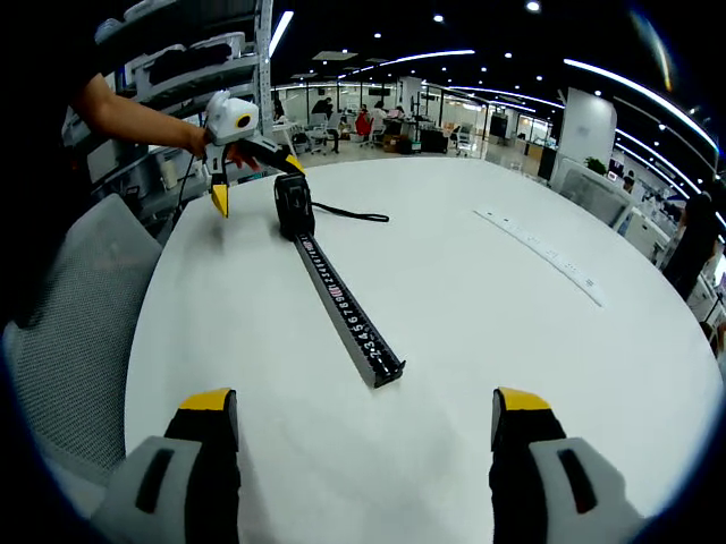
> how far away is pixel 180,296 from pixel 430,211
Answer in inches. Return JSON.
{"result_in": 16.3}
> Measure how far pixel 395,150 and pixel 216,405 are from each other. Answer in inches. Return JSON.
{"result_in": 194.7}
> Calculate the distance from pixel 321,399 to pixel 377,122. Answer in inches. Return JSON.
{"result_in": 215.9}
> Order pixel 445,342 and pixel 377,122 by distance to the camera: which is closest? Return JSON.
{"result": "pixel 445,342"}
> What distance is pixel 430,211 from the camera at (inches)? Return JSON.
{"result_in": 16.0}
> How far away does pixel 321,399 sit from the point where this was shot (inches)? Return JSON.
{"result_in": 6.3}
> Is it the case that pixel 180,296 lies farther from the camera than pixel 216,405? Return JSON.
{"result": true}
